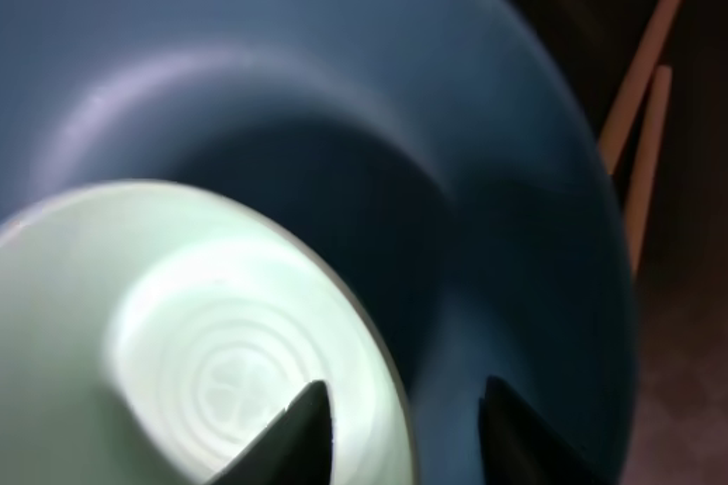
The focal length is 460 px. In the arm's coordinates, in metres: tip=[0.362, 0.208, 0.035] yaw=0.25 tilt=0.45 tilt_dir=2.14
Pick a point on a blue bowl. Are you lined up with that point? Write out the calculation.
Blue bowl: pixel (375, 117)
Where the gripper would land: (412, 382)
Error right in the image ~ -0.008 m
Error up in the image ~ 0.069 m
Image right, in the arm's axes = (cos(yaw), sin(yaw)) = (cos(0.25), sin(0.25)) = (0.969, 0.247)
Image up, in the arm's axes = (-sin(yaw), cos(yaw)) = (-0.247, 0.969)
Move = error right * image right + error up * image up = -0.008 * (0.969, 0.247) + 0.069 * (-0.247, 0.969) = (-0.025, 0.065) m
Target = tip + move = (0.362, 0.208) + (-0.025, 0.065) = (0.337, 0.273) m
Length of the move = sqrt((-0.025)**2 + 0.065**2) = 0.070 m
Lined up (within 0.02 m)? 0.070 >= 0.02, so no
